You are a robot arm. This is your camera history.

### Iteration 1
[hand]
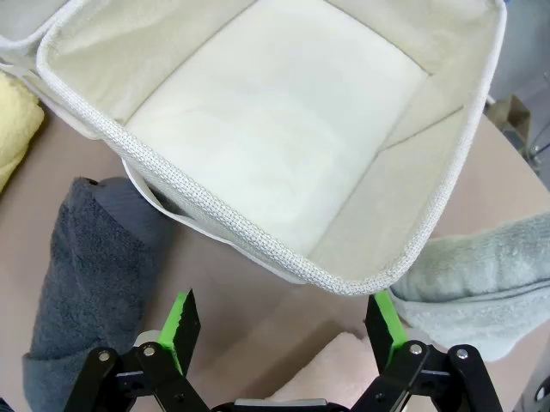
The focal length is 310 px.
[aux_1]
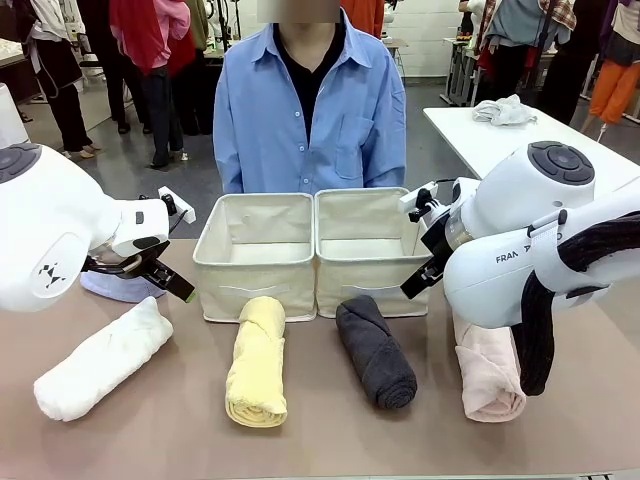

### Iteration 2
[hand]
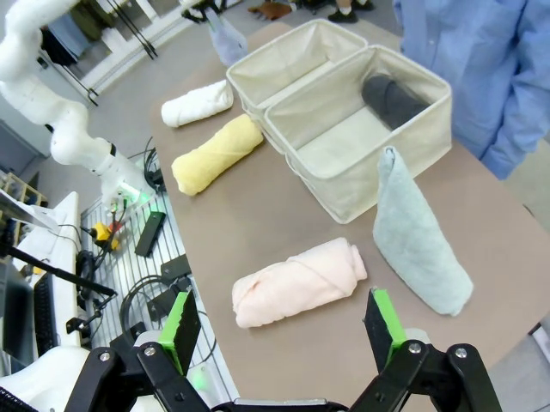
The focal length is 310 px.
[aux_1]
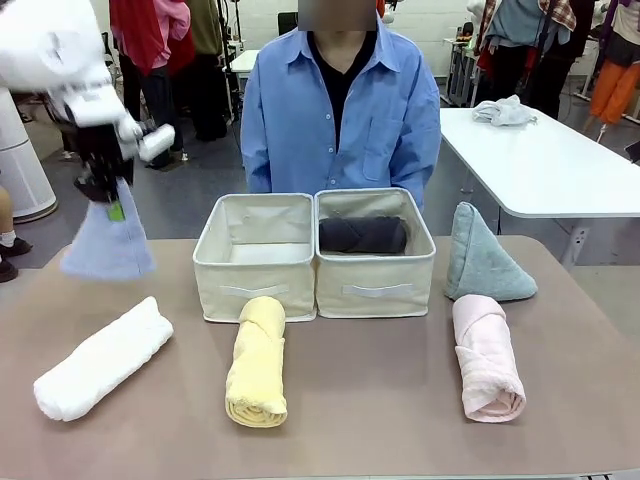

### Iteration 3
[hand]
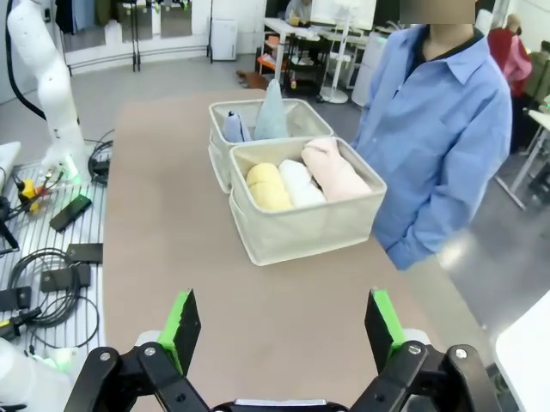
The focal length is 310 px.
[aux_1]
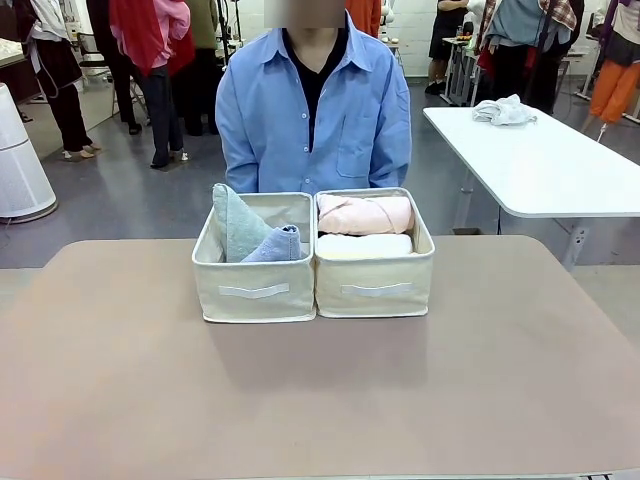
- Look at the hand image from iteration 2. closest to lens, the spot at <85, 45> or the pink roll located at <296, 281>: pink roll located at <296, 281>
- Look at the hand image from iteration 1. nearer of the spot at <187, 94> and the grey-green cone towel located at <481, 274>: grey-green cone towel located at <481, 274>
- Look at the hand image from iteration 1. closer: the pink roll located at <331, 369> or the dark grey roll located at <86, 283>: dark grey roll
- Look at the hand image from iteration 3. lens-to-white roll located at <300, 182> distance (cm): 68.9
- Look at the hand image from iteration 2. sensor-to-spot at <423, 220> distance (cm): 36.2
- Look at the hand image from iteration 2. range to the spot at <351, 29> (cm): 227.7
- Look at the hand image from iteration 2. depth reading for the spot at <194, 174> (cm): 67.7
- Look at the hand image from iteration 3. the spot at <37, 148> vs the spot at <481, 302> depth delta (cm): 61.6
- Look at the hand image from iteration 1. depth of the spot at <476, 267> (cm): 14.9
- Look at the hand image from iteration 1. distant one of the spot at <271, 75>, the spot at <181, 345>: spot at <271, 75>
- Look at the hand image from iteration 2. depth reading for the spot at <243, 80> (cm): 72.3
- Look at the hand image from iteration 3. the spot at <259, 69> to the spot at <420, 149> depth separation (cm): 300.9
